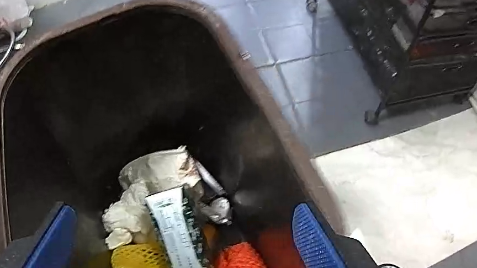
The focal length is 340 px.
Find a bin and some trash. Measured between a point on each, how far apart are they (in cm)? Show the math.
Bin: at (140, 77), depth ≈ 36.3 cm
Trash: at (171, 209), depth ≈ 36.5 cm
Offset across the image ≈ 14.8 cm
Depth offset = 36.5 − 36.3 = 0.2 cm
Straight-line distance = √(offset across the image² + depth offset²) = √(14.8² + 0.2²) = 14.8 cm
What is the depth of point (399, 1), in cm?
58.0
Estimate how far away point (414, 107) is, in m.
0.768
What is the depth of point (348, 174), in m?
0.716
